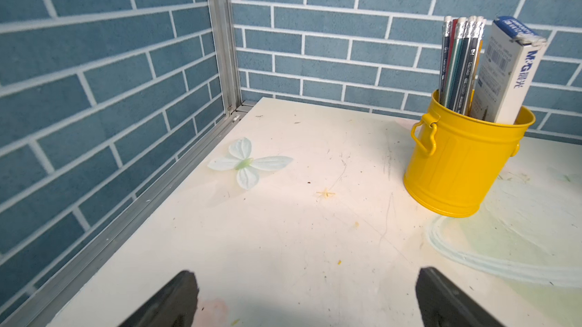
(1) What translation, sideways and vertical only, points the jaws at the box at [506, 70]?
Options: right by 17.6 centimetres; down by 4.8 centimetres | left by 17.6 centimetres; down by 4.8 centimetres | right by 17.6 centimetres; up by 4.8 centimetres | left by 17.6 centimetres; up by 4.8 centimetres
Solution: right by 17.6 centimetres; up by 4.8 centimetres
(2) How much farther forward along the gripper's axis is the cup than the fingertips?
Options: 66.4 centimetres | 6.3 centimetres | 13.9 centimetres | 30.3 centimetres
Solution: 13.9 centimetres
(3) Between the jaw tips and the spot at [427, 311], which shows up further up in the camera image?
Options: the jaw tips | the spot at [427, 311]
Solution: the jaw tips
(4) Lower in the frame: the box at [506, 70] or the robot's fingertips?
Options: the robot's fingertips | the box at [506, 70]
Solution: the robot's fingertips
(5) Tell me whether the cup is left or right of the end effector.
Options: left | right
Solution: right
